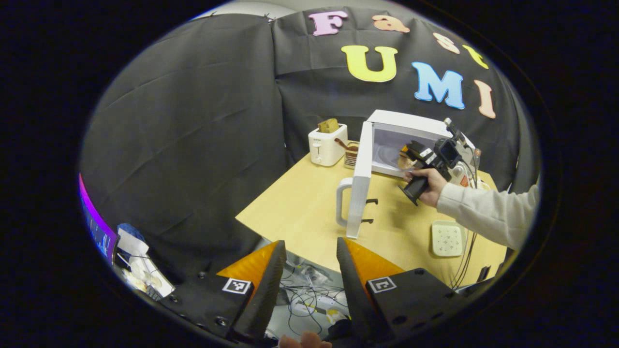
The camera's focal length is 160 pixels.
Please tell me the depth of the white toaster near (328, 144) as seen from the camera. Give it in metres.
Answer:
roughly 0.706m
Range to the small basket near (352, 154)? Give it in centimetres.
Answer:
roughly 70.4cm
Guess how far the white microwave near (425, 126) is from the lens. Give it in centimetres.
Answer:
roughly 47.1cm
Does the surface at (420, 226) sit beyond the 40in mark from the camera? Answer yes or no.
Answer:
no
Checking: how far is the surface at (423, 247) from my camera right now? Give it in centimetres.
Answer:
roughly 35.6cm
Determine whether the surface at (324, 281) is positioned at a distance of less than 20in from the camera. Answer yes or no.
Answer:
no
